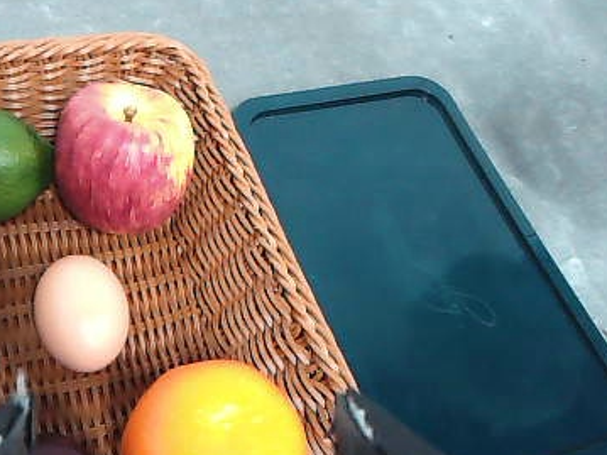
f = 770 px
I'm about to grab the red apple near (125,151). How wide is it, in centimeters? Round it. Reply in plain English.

Roughly 7 cm.

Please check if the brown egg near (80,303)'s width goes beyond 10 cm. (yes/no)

No

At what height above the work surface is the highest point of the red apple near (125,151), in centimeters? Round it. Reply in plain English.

It reaches 8 cm.

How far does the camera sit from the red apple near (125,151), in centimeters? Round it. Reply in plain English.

Approximately 36 cm.

